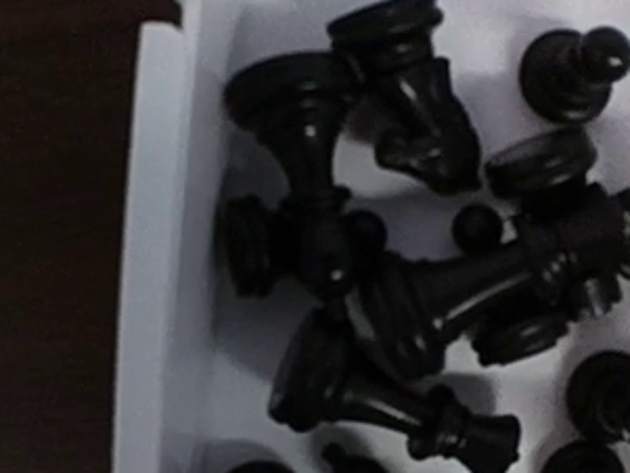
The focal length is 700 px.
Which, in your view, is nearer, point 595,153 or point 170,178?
point 170,178

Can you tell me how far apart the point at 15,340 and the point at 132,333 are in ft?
0.17

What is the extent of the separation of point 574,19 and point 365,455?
0.268 feet

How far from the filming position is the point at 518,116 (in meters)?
0.11

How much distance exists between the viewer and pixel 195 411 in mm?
102

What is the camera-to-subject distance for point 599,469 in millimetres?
105

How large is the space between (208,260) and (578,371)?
63mm

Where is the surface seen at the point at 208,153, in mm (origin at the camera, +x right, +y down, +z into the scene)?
(-15, -12, 100)

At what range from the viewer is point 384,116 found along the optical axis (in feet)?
0.36

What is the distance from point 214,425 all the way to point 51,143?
5.7 cm

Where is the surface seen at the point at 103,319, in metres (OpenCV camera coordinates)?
(-0.037, 0.014, 0.117)

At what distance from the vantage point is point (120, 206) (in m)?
0.12

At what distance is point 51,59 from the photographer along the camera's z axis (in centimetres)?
11.6

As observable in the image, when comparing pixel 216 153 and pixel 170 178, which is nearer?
pixel 170 178

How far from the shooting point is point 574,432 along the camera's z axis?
0.370 feet

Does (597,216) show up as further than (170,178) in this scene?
Yes

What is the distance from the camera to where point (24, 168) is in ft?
0.38

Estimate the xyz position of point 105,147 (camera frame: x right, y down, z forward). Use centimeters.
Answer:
(-3.6, -1.6, 11.7)

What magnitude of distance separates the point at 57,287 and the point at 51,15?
4.9 centimetres

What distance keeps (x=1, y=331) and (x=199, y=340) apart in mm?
42

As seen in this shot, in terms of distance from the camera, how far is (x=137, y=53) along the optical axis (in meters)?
0.12
